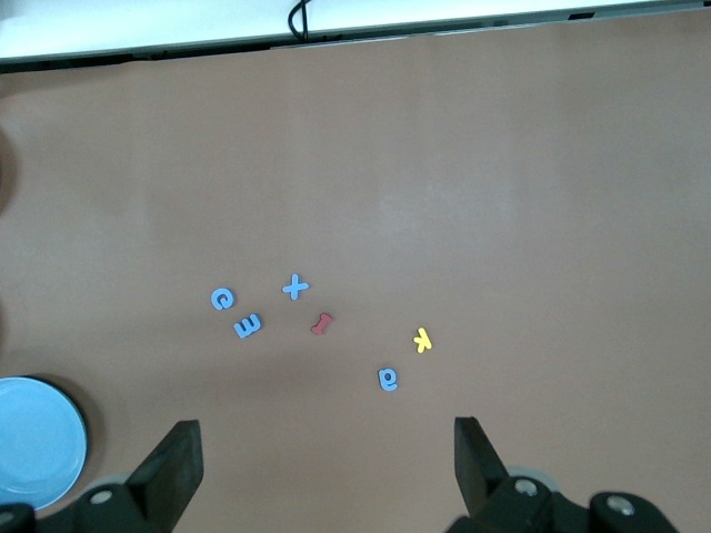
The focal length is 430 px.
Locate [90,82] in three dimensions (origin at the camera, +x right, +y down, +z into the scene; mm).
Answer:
(-394, -274, 628)

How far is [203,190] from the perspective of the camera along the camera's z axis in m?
0.633

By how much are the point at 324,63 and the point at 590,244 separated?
1.564 ft

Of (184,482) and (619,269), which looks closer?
(184,482)

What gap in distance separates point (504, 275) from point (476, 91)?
0.905ft

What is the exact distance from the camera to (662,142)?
63.4 cm

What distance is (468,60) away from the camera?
630mm

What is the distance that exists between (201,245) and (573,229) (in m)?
0.554

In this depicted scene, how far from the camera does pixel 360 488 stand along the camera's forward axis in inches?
25.46

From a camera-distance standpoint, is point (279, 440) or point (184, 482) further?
point (279, 440)

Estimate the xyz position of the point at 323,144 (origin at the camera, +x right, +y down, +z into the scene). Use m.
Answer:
(-0.050, -0.182, 0.632)

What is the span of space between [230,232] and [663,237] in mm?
647

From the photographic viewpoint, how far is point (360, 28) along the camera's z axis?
0.631 metres

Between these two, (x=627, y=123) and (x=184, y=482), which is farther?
(x=627, y=123)

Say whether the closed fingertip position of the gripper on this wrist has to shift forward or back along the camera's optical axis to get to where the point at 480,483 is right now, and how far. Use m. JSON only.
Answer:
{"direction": "back", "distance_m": 0.046}

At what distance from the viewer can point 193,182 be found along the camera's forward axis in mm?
633

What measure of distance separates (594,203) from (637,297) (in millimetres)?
155

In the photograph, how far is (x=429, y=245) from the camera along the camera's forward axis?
63.7 cm

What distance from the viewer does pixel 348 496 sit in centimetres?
64.7

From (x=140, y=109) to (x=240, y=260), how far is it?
267 mm

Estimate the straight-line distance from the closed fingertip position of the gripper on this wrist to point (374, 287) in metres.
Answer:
0.477

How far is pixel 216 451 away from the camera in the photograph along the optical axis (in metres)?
0.644

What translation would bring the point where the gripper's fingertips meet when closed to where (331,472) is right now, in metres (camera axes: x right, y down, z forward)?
(-0.029, 0.249, 0.482)

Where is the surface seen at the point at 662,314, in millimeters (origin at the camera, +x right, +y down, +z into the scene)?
(459, 70, 642)

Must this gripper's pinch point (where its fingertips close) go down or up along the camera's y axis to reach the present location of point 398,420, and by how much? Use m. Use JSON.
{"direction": "down", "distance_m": 0.169}
